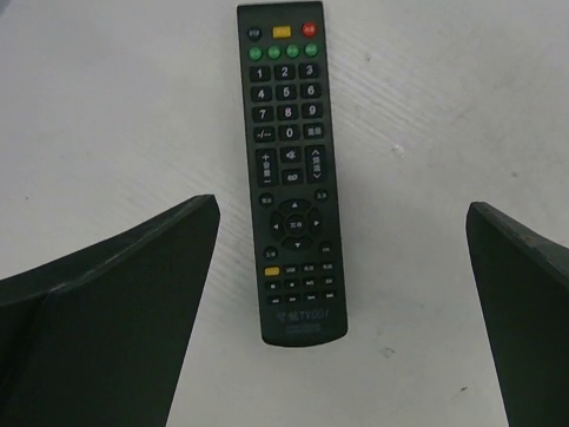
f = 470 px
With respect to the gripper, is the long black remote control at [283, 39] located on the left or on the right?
left

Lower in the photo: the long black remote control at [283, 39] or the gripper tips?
the gripper tips

